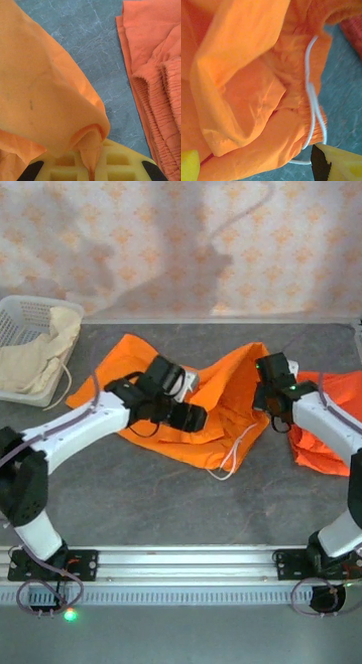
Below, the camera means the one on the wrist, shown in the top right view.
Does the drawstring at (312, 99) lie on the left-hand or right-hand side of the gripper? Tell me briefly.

right

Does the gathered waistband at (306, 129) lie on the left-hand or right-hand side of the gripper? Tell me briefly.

right

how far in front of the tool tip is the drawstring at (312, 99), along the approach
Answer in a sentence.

The drawstring at (312, 99) is 123 mm ahead.

